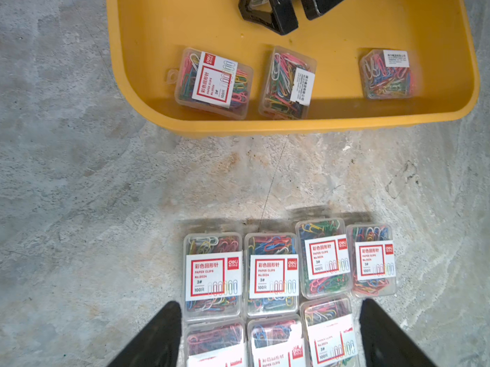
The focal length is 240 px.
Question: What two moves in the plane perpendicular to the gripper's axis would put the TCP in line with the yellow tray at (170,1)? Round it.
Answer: left 0.11 meters, up 0.13 meters

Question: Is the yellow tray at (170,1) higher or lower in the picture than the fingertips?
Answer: higher

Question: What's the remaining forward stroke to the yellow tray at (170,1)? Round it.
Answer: about 0.24 meters

